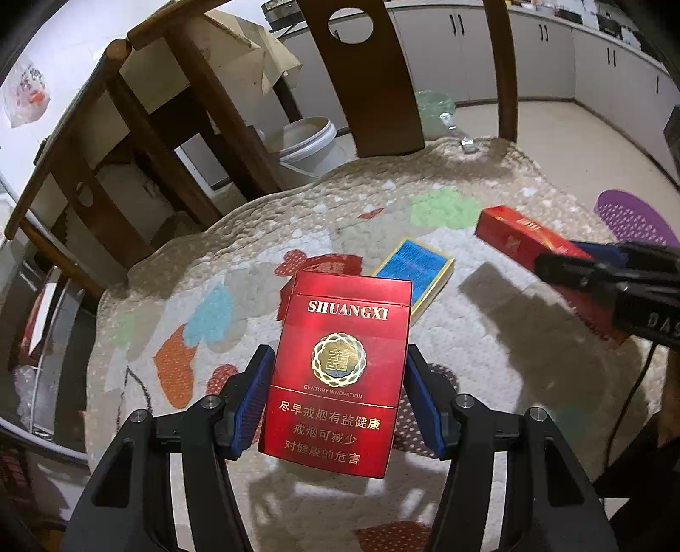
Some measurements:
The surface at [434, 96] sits 1.039 metres from the camera.
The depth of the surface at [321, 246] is 0.303 metres.
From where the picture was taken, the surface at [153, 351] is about 0.299 metres away.
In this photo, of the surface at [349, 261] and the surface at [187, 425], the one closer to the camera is the surface at [187, 425].
